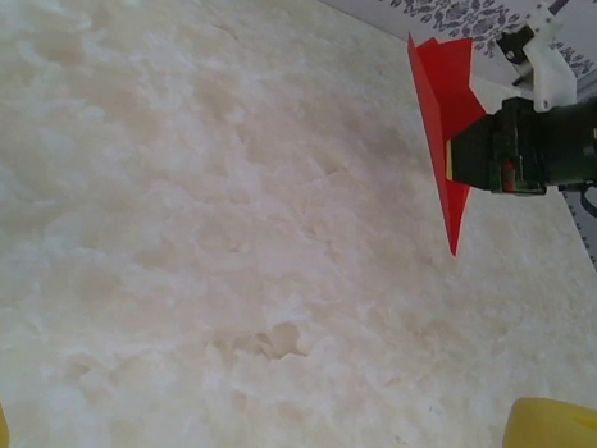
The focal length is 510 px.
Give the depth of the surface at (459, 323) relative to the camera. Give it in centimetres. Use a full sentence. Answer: The distance from the camera to the surface at (459, 323) is 51.6 centimetres.
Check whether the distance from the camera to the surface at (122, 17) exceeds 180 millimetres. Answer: Yes
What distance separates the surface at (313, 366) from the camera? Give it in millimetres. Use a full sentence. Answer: The distance between the lens and the surface at (313, 366) is 383 millimetres.
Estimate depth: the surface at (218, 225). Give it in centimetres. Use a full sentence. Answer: From the lens, the surface at (218, 225) is about 38.5 centimetres away.
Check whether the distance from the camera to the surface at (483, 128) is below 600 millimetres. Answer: Yes
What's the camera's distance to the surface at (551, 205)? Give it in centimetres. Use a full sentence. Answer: The surface at (551, 205) has a depth from the camera of 78.0 centimetres.
